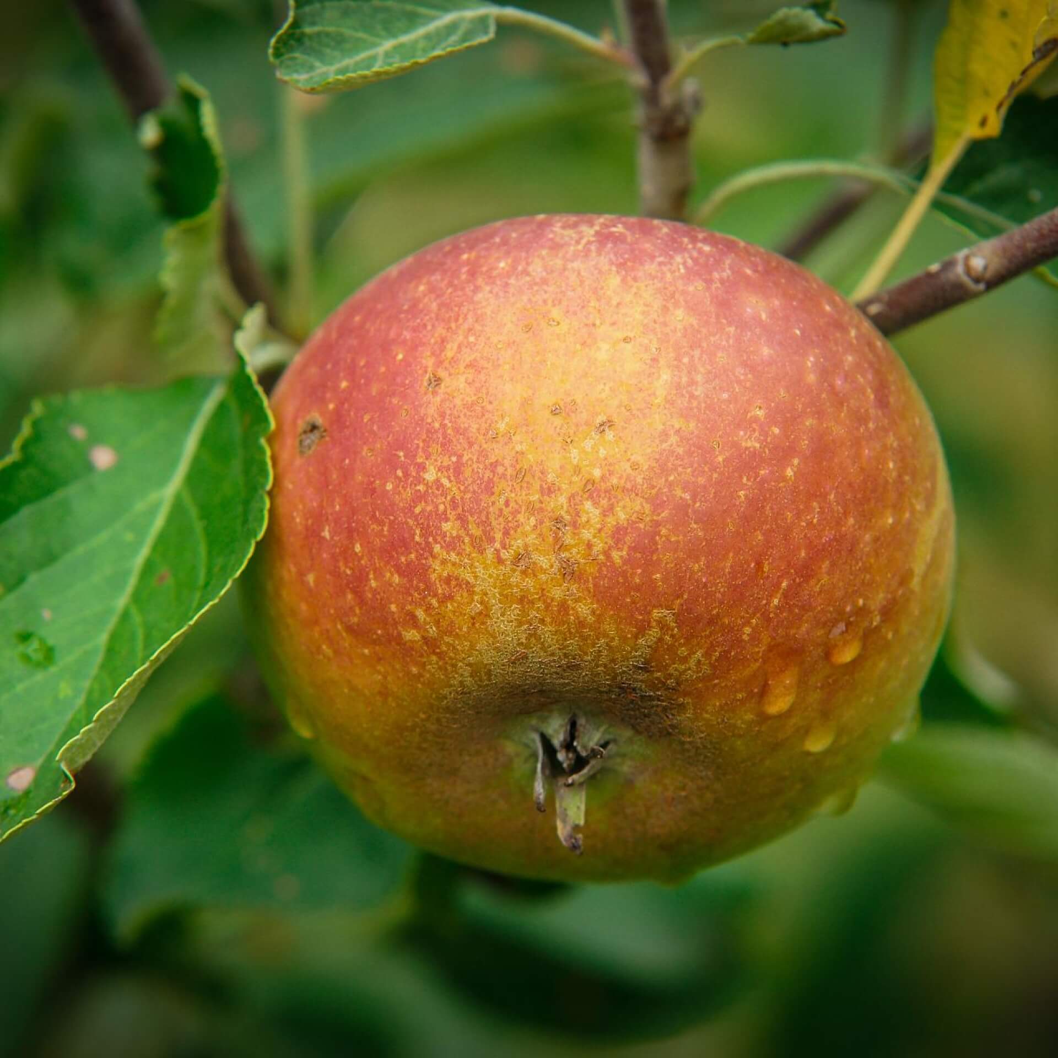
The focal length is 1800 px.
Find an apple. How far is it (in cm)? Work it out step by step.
Location: (601, 549)
Opposite edges: (252, 565), (950, 533)
Size in the image = sqrt((950 - 252)^2 + (565 - 533)^2) = 699 px
Actual size ≈ 7.1 cm
Depth = focal length * actual size / size in the image = 1800 * 7.1 / 699 = 18.3 cm
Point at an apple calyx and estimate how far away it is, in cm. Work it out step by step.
Location: (568, 775)
Opposite edges: (563, 843), (575, 713)
Size in the image = sqrt((575 - 563)^2 + (843 - 713)^2) = 131 px
Actual size ≈ 1.4 cm
Depth = focal length * actual size / size in the image = 1800 * 1.4 / 131 = 19.2 cm
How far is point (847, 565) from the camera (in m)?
0.181
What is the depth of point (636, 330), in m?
0.180
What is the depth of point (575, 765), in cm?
19.0
